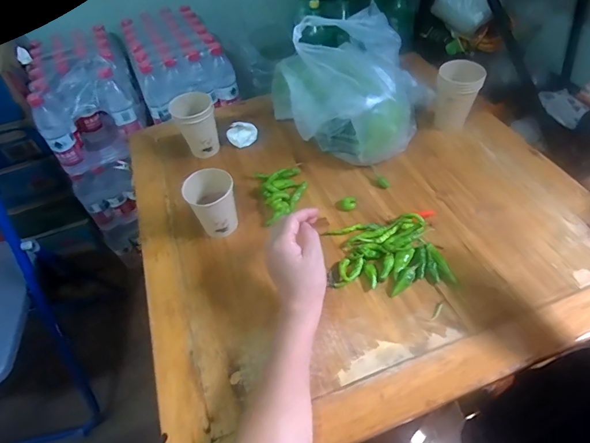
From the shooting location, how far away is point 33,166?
3.492ft

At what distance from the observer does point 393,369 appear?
1.431ft

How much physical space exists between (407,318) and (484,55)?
47.80 inches

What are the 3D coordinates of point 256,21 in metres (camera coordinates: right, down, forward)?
(-0.134, -0.699, 1.316)

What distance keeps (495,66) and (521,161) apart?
0.856 m

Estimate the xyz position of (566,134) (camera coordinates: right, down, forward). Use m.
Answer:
(0.797, -0.254, 1.106)

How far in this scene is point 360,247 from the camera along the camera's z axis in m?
0.537

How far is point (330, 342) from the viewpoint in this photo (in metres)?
0.463

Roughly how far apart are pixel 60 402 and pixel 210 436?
42.46 inches

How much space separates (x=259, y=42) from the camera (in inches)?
53.14

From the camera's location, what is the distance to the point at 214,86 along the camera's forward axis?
39.92 inches

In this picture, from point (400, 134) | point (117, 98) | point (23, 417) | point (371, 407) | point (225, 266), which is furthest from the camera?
point (23, 417)

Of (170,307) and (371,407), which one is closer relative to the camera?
(371,407)

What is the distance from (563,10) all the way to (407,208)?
109.3 cm

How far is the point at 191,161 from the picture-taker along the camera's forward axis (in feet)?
2.307

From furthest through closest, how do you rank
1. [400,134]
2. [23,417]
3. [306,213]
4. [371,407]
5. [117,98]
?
[23,417]
[117,98]
[400,134]
[306,213]
[371,407]

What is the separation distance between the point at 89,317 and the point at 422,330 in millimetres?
1015

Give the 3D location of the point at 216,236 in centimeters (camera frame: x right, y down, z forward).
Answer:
(-12.2, 2.4, 58.3)

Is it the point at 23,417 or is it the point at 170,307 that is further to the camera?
the point at 23,417

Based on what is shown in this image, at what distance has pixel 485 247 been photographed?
1.751 ft

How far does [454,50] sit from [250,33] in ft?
2.443

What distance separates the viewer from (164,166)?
69.5cm

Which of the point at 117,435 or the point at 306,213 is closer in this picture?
the point at 306,213
